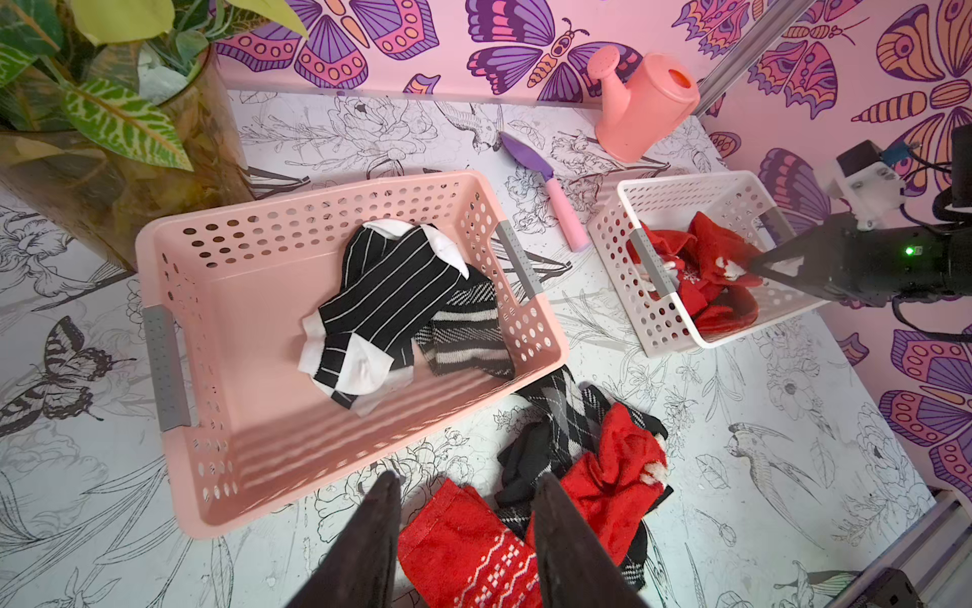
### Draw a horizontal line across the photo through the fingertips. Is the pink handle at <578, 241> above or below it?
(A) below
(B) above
B

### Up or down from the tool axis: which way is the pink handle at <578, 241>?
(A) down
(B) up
A

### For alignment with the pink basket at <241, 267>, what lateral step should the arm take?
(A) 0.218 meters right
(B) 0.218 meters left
B

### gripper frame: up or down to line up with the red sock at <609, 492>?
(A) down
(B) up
A

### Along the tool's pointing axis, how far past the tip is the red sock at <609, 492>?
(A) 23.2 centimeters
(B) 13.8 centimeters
B

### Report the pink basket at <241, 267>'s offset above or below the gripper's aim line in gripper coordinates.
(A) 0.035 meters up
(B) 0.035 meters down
B

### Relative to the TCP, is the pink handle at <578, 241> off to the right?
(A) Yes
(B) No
A

